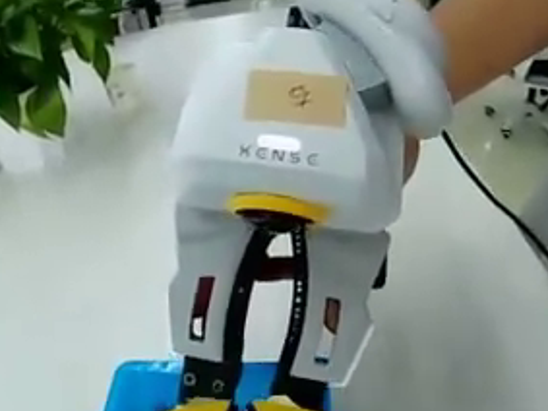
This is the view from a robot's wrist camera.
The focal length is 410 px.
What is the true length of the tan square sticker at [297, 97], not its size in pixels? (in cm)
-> 2.5 cm
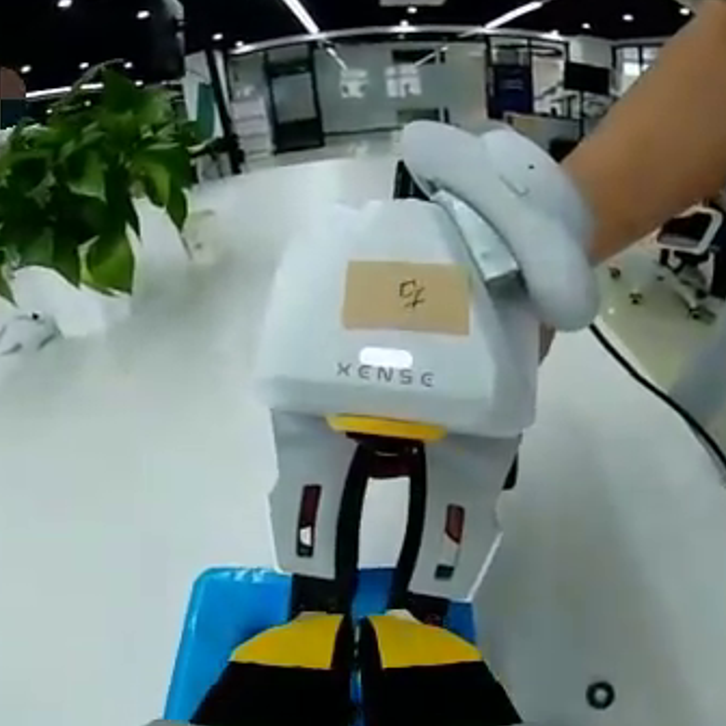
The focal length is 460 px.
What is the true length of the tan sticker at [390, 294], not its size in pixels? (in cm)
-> 2.6 cm
